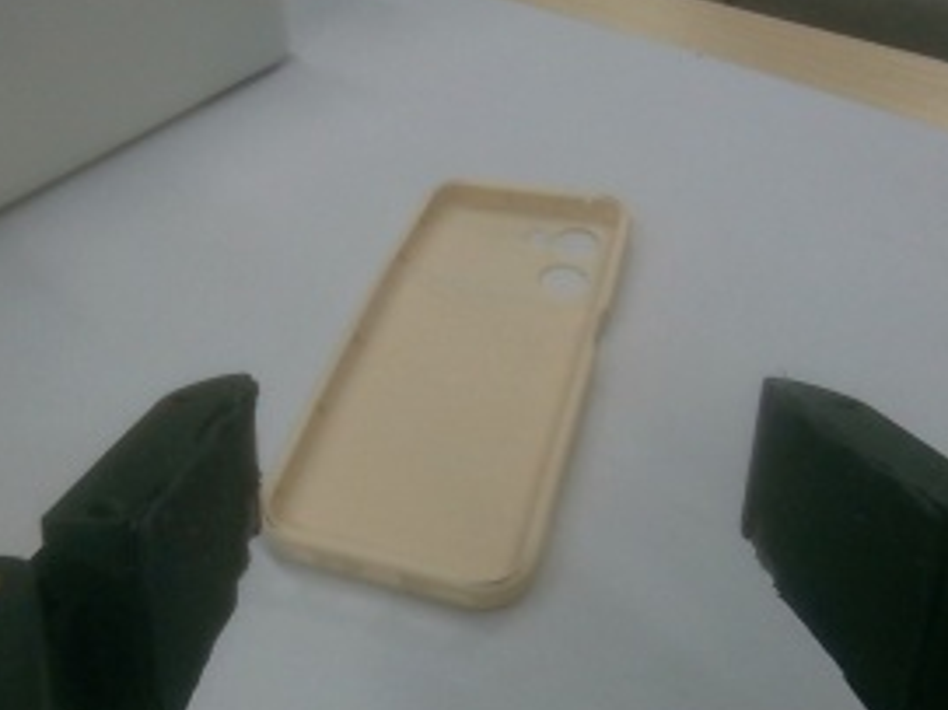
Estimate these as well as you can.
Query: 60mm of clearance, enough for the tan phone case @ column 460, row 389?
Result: No
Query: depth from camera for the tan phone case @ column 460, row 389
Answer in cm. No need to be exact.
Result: Approximately 25cm
